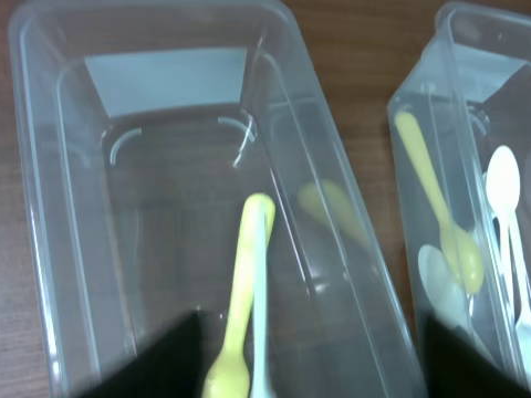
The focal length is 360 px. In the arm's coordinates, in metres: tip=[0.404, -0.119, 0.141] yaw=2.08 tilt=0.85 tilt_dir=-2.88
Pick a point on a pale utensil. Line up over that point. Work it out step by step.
Pale utensil: pixel (260, 354)
Where the gripper would land: (249, 331)
Error right in the picture ≈ 0.008 m
Error up in the picture ≈ -0.014 m
Picture right, in the arm's axes = (cos(yaw), sin(yaw)) = (cos(2.08), sin(2.08)) = (-0.487, 0.873)
Picture up, in the arm's axes = (-sin(yaw), cos(yaw)) = (-0.873, -0.487)
Move = error right × picture right + error up × picture up = 0.008 × (-0.487, 0.873) + (-0.014) × (-0.873, -0.487) = (0.008, 0.014) m
Goal = tip + move = (0.404, -0.119) + (0.008, 0.014) = (0.412, -0.105) m
Distance to move = √(0.008² + 0.014²) = 0.016 m
Lined up before moving (within 0.02 m)? 0.016 < 0.02, so yes
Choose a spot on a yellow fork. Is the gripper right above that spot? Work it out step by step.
Yellow fork: pixel (245, 287)
Where the gripper would land: (249, 331)
Error right in the picture ≈ -0.005 m
Error up in the picture ≈ 0.027 m
Picture right, in the arm's axes = (cos(yaw), sin(yaw)) = (cos(2.08), sin(2.08)) = (-0.487, 0.873)
Picture up, in the arm's axes = (-sin(yaw), cos(yaw)) = (-0.873, -0.487)
Move = error right × picture right + error up × picture up = -0.005 × (-0.487, 0.873) + 0.027 × (-0.873, -0.487) = (-0.021, -0.018) m
Goal = tip + move = (0.404, -0.119) + (-0.021, -0.018) = (0.383, -0.137) m
Distance to move = √((-0.021)² + (-0.018)²) = 0.028 m
Lined up (within 0.02 m)? 0.028 ≥ 0.02, so no
